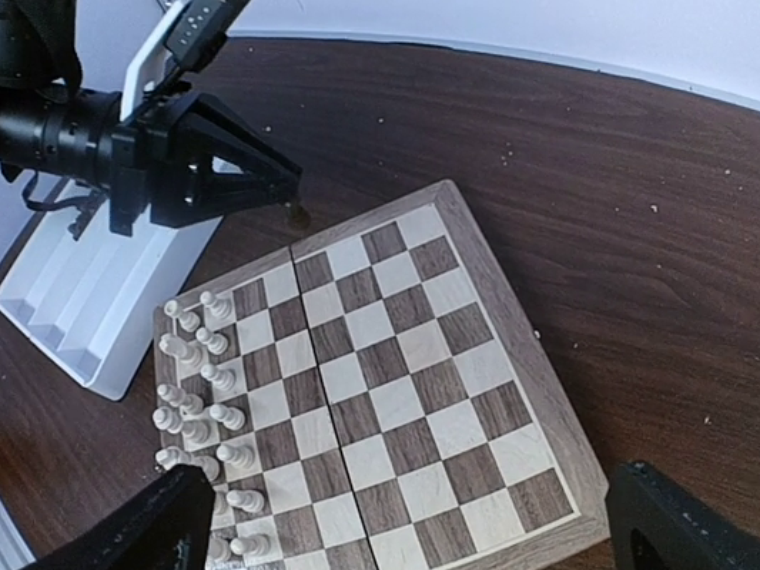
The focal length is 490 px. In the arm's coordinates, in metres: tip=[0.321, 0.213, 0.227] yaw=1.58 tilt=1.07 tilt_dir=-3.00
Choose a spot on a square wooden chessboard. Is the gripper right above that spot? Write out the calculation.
Square wooden chessboard: at (414, 431)
Where the gripper would land: (491, 529)
Gap right in the image ≈ -0.043 m
Gap up in the image ≈ 0.065 m
Image right, in the arm's axes = (cos(yaw), sin(yaw)) = (cos(1.58), sin(1.58)) = (-0.009, 1.000)
Image up, in the arm's axes = (-sin(yaw), cos(yaw)) = (-1.000, -0.009)
Move = gap right * image right + gap up * image up = -0.043 * (-0.009, 1.000) + 0.065 * (-1.000, -0.009) = (-0.065, -0.044) m
Goal = tip + move = (0.321, 0.213) + (-0.065, -0.044) = (0.256, 0.169) m
Length of the move = sqrt((-0.065)^2 + (-0.044)^2) = 0.078 m
Lined up (within 0.02 m)? 0.078 >= 0.02, so no
